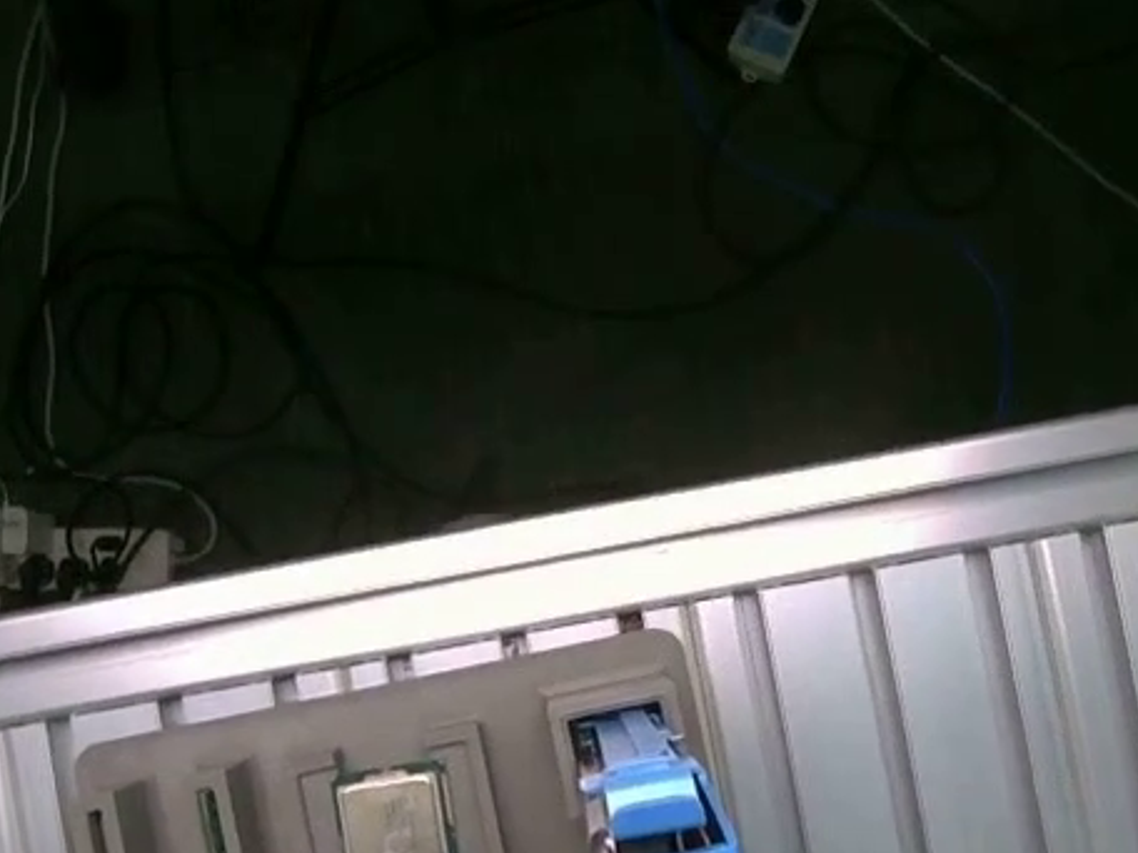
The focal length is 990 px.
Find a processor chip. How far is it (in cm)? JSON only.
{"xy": [390, 809], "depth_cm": 31.1}
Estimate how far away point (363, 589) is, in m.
0.332
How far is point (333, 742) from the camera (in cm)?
32.1
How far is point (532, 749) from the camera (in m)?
0.323
